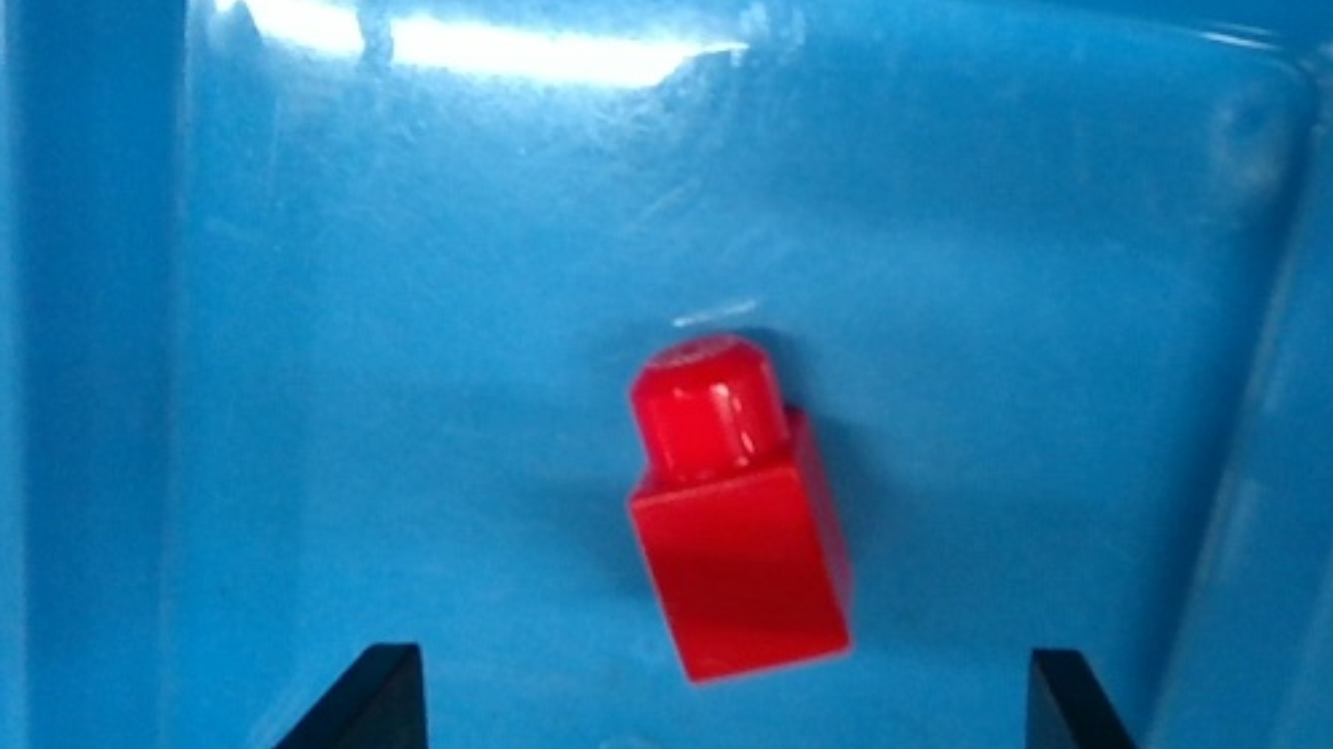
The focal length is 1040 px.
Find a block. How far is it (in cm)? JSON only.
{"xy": [732, 517], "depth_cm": 18.3}
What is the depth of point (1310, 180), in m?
0.19
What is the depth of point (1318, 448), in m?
0.19
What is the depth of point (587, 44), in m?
0.19
